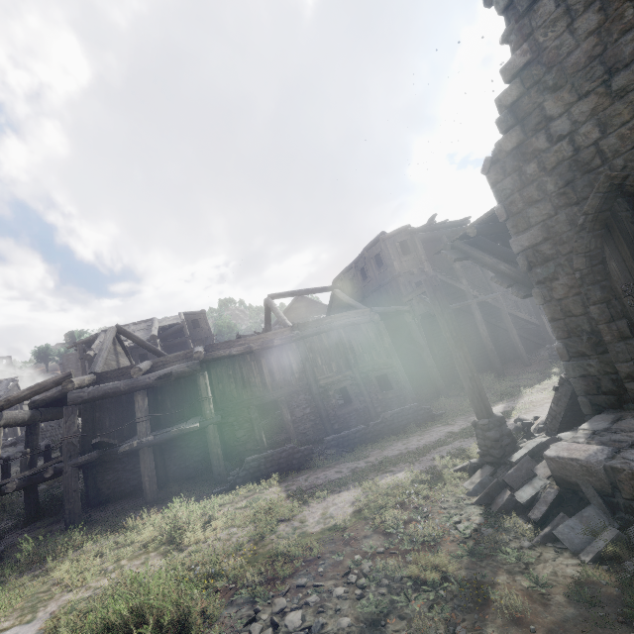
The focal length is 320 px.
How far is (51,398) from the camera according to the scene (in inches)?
520

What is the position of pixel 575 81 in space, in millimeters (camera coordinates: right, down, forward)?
(4646, -4236, 5707)

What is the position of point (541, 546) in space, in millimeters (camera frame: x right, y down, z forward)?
(3246, 3318, 4586)

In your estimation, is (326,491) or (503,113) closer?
(503,113)

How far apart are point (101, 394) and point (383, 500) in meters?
10.4

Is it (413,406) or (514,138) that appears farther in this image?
(413,406)

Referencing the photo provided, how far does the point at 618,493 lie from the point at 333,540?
4.61 metres

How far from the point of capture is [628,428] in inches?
210

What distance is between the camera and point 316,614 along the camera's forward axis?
4289mm

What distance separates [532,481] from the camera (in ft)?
18.6

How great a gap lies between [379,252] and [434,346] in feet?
23.9

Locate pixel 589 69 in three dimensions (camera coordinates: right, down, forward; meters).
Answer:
(4.74, -4.29, 5.50)

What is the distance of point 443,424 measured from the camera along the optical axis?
38.4 ft

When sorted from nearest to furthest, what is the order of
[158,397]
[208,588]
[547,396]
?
1. [208,588]
2. [547,396]
3. [158,397]

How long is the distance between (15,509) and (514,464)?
19374 millimetres

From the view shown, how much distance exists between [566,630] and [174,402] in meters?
14.0

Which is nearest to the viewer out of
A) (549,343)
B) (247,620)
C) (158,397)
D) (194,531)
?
(247,620)

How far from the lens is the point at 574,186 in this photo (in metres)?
6.06

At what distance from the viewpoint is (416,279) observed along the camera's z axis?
19844mm

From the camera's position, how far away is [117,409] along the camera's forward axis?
13461mm

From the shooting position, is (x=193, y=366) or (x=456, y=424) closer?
(x=456, y=424)

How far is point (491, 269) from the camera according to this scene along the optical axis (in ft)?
27.4

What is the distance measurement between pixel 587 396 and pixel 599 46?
643 cm
